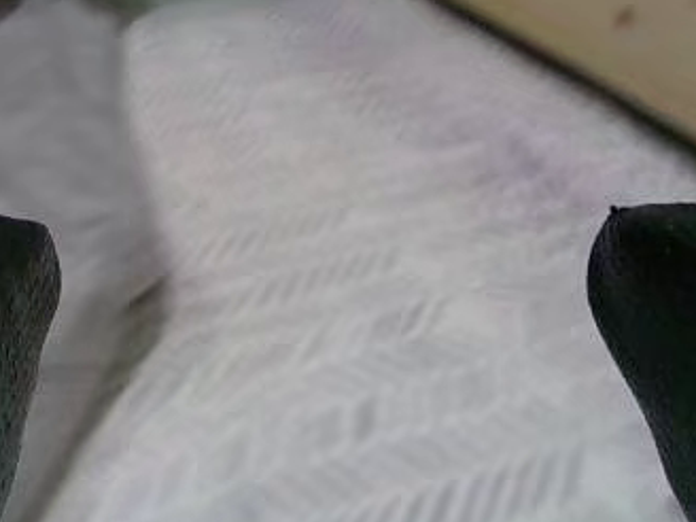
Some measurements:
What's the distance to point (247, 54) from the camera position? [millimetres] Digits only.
960
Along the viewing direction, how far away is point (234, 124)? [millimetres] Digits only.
828
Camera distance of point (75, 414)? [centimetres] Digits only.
48.2
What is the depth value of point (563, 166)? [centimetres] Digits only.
75.5
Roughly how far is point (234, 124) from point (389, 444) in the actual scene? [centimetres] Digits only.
42.4
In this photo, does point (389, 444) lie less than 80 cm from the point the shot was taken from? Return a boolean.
true
